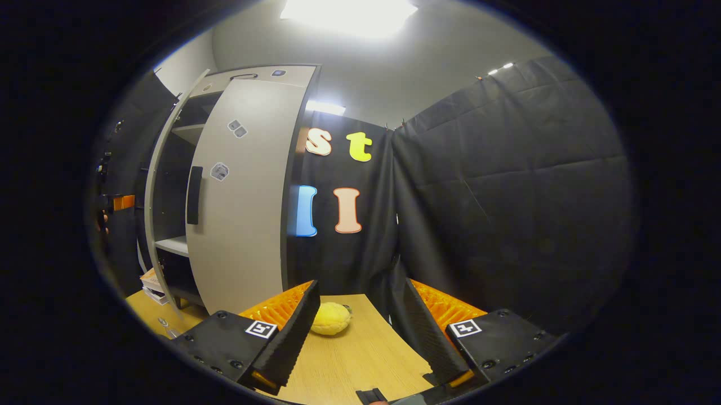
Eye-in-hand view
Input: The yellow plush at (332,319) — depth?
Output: 20.5 inches.
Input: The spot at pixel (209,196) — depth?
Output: 13.7 inches.
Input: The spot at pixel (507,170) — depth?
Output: 19.8 inches.
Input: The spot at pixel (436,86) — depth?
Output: 60.0 inches.
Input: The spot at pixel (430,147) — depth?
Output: 36.8 inches.
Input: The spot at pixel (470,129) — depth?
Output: 26.1 inches.
